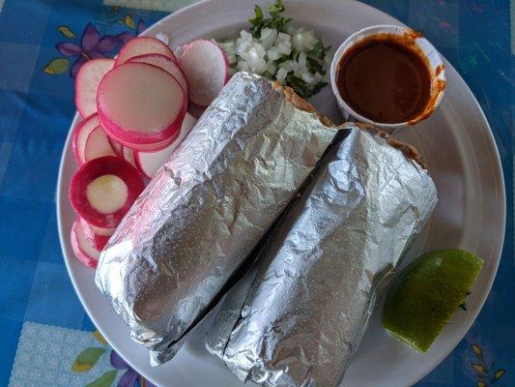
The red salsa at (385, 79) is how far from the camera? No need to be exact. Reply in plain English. Looks like 46 cm.
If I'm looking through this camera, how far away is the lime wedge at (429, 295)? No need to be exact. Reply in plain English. The depth is 43 cm.
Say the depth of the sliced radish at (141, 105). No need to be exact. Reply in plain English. Estimated at 44 cm.
